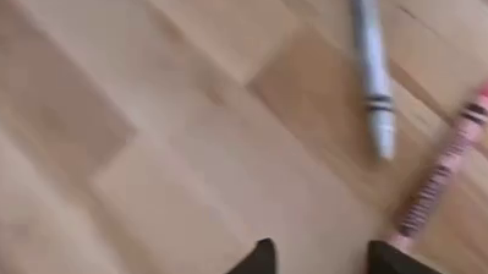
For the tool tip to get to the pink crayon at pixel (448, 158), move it 5.0 cm to the right, 1.3 cm up and 5.1 cm forward.
